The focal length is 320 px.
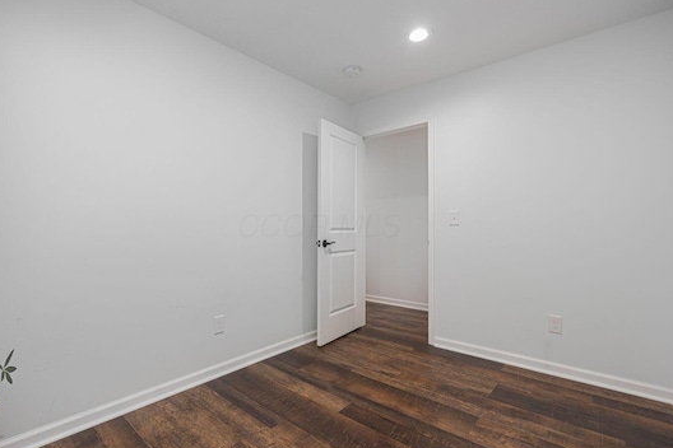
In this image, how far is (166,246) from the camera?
6.56 ft

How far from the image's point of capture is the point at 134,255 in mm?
1851

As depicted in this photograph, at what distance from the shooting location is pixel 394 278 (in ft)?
15.0

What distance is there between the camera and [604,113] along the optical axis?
2.28 m

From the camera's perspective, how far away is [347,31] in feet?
7.33

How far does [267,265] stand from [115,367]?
3.98ft

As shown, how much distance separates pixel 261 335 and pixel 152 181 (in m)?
1.44

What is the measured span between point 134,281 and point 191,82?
4.46 feet

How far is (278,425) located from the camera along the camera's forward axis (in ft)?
5.62

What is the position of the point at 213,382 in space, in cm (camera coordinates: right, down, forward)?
(-85, 109, 218)

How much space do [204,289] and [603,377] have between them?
274 cm

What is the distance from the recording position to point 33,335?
1.49 meters

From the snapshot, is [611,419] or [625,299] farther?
[625,299]

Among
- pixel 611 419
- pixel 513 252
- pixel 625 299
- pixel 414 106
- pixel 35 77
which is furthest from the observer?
pixel 414 106

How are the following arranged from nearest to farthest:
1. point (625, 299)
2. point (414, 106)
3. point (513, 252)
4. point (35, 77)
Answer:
1. point (35, 77)
2. point (625, 299)
3. point (513, 252)
4. point (414, 106)

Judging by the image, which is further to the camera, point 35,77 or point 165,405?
point 165,405

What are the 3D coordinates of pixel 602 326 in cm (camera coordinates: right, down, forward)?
(177, 69, 227)

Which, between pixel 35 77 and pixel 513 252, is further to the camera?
pixel 513 252

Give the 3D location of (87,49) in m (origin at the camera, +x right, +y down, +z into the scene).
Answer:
(-1.36, -0.95, 1.68)

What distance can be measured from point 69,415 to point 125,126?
158 cm

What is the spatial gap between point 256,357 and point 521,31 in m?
3.04

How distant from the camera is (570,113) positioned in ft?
7.87

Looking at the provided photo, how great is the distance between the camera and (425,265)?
433 cm
